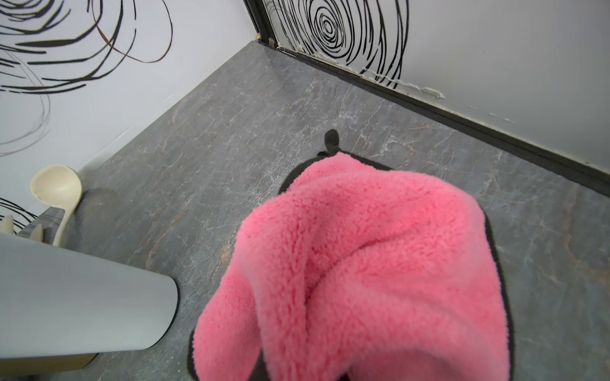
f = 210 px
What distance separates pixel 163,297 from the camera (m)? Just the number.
0.206

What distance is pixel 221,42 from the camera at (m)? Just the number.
0.470

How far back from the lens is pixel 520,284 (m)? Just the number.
0.142

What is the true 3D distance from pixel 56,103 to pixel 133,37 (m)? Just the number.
0.176

